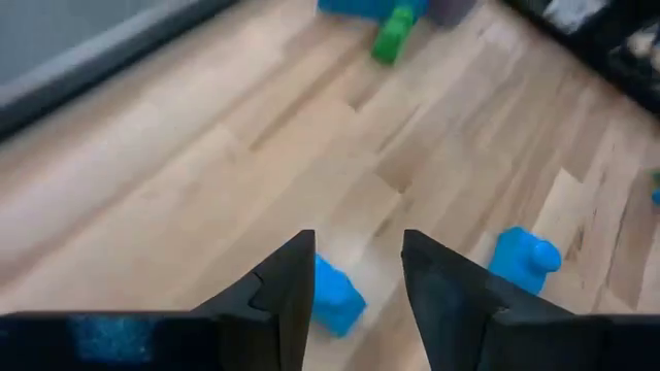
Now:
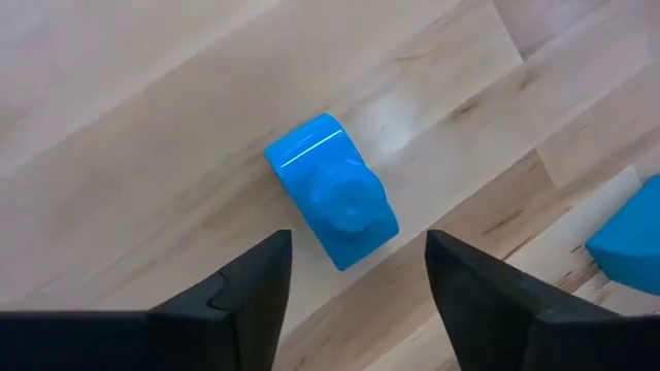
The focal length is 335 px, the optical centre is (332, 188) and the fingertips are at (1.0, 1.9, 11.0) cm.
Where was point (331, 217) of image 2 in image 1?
[328, 299]
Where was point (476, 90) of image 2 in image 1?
[383, 216]
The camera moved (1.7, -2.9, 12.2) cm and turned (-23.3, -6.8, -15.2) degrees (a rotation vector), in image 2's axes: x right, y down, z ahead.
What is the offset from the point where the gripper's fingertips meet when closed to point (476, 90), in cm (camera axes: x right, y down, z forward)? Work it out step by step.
Same point in image 1: (383, 216)
Lens distortion: small
With the camera's turn undone = (383, 216) rotated by (23.3, 6.8, 15.2) degrees = (437, 96)
Parallax in x = 437 − 476 = -39 px
Pixels from centre = 437 − 332 = 105 px
Depth = (focal length × move right − pixels from centre × move ahead) ÷ parallax = (335 × 1.7 − 105 × 12.2) ÷ (-39) = (569.5 − 1281) ÷ (-39) = -711.5 ÷ (-39) = 18.2 cm
Right of the camera = (x − centre x) × depth ÷ focal length = (476 − 332) × 18.2 ÷ 335 = 7.8 cm
Down from the camera = (y − centre y) × depth ÷ focal length = (90 − 188) × 18.2 ÷ 335 = -5.3 cm
From the fingertips = (right, down, depth) − fingertips = (7.8, -5.3, 18.2) − (1.0, 1.9, 11.0) = (6.8, -7.2, 7.2) cm
Between the fingers? no
